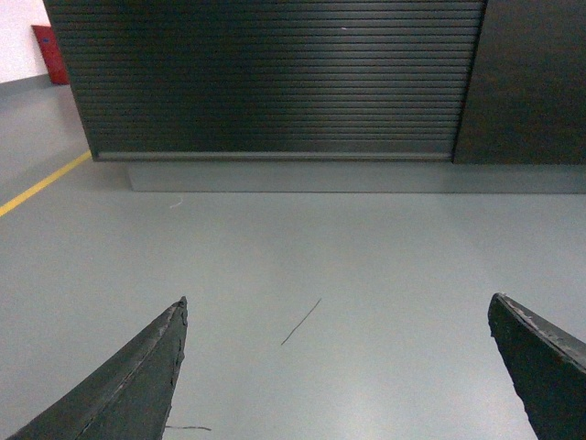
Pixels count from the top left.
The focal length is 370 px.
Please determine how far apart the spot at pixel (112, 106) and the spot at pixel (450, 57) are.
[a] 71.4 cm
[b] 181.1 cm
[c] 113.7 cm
c

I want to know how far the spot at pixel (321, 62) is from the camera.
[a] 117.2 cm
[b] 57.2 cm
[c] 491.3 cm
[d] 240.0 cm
a

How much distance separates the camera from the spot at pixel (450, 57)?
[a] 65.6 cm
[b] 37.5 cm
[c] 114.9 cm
c

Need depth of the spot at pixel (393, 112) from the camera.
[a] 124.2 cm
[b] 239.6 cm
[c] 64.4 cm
a

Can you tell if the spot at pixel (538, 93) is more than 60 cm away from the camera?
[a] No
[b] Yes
b

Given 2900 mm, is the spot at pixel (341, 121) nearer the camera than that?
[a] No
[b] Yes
b

